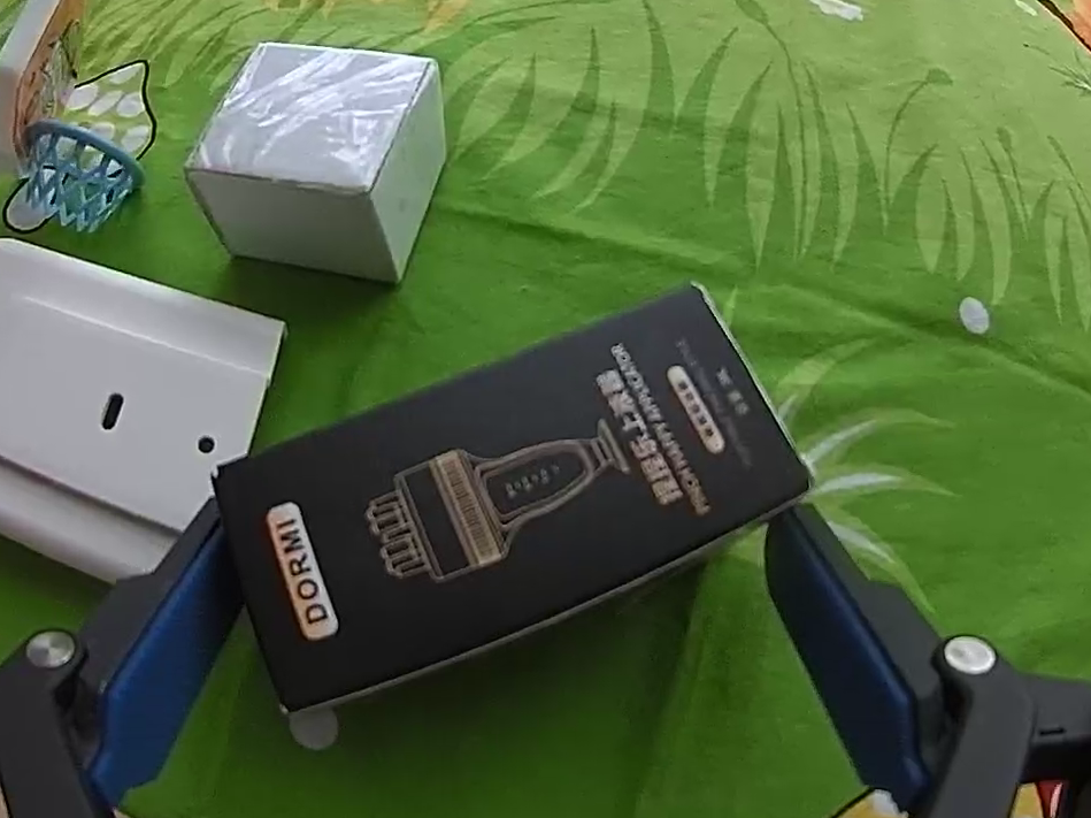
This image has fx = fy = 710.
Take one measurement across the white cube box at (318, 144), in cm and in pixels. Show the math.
True span ≈ 5.0 cm
Endpoints: (297, 267), (335, 47)
Apparent span = √((335 − 297)² + (267 − 47)²) = 223 px
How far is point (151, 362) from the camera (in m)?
0.13
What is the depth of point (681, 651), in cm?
11.9
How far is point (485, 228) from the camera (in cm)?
16.4
